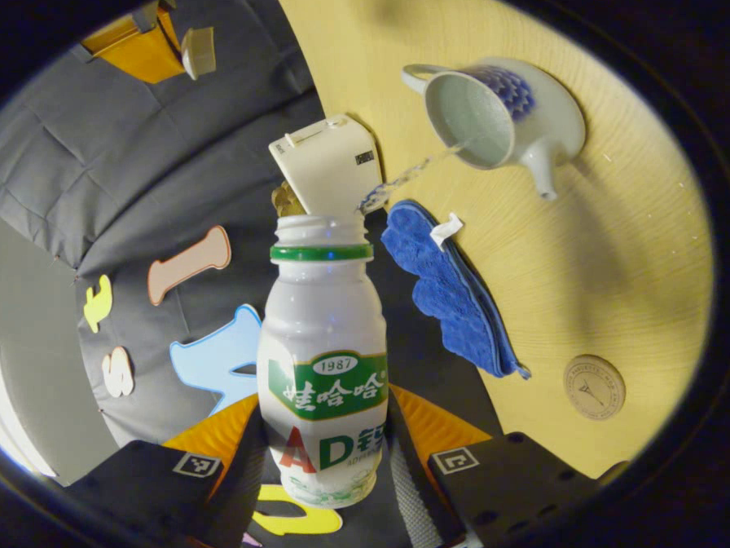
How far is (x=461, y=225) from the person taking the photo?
297 millimetres

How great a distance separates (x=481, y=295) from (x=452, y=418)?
0.795 ft

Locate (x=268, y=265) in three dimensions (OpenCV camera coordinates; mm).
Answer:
(-219, -23, 563)

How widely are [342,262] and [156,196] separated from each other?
33.52 inches

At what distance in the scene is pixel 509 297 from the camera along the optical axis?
277 millimetres

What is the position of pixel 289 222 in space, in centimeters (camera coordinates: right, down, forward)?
(-2.8, -2.2, 9.2)

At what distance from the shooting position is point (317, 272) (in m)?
0.089

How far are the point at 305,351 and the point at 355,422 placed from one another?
4.2 cm

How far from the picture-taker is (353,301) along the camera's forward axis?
0.093 metres

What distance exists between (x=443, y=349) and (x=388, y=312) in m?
0.142

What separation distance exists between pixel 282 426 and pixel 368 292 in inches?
2.90

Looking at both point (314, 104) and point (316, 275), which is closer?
point (316, 275)

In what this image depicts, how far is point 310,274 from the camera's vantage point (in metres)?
0.089

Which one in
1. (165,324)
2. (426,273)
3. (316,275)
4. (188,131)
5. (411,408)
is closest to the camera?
(316,275)

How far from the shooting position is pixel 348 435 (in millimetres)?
88

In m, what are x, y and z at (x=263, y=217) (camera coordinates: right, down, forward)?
(-0.249, -0.163, 0.600)

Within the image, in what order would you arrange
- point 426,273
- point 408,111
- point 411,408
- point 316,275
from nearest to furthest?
point 316,275 < point 411,408 < point 408,111 < point 426,273

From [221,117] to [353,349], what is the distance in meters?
0.723

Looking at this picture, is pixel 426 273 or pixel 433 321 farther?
pixel 433 321

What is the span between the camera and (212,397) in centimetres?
48.6

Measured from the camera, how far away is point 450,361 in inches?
18.67

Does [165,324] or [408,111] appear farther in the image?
[165,324]

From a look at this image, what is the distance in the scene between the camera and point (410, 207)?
389 millimetres
